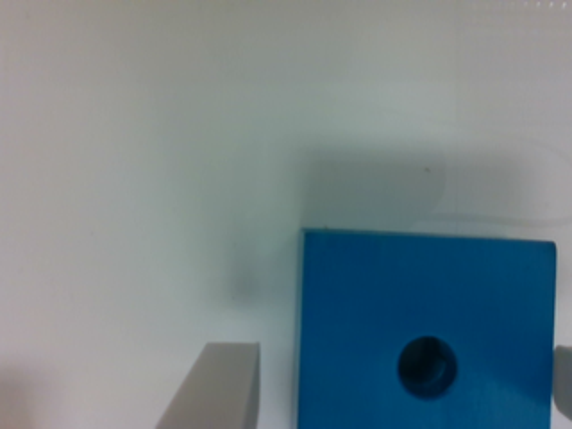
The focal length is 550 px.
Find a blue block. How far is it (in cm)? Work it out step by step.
Position in the image: (428, 331)
Opposite edges: (302, 329), (551, 337)
Size in pixels = √((551 − 302)² + (337 − 329)²) = 249 px
True size ≈ 6.8 cm
Distance = focal length × true size / size in pixels = 550 × 6.8 / 249 = 15.0 cm
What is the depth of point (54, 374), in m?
0.173
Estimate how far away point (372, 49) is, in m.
0.177
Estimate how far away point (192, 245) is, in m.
0.175
